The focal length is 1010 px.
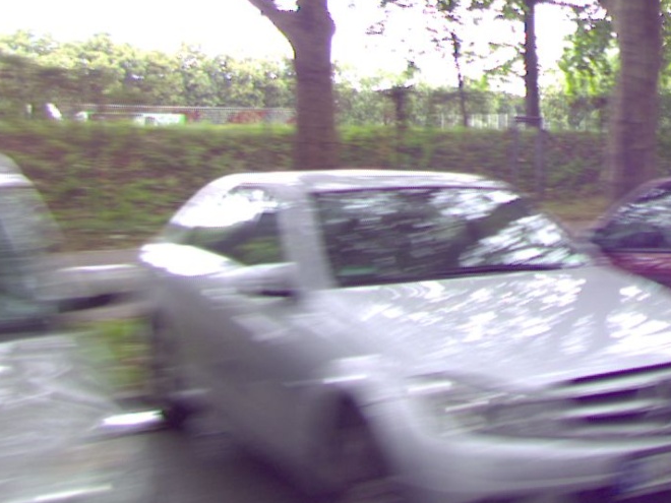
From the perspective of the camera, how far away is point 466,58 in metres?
28.2

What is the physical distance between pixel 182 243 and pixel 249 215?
3.11 ft

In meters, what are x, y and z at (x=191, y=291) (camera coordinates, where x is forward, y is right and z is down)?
(5.59, -0.71, 0.18)

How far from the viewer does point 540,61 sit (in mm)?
32947

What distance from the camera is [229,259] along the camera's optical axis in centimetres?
534

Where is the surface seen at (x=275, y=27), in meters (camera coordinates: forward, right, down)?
(15.79, -0.90, -3.28)

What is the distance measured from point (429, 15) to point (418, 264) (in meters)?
23.1

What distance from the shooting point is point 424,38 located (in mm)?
27660

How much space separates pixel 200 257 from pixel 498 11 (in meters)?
23.0

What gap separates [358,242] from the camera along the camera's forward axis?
663 centimetres

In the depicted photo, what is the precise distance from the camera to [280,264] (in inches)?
178

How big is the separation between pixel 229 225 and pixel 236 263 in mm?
374

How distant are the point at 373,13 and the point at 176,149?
9748mm

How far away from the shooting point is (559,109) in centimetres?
1946

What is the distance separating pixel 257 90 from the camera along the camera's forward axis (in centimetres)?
1661

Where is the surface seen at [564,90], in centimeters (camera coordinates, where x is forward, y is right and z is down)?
(1945, 447, -302)

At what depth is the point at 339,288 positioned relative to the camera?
21.1 feet

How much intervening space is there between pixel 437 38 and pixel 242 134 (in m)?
8.08
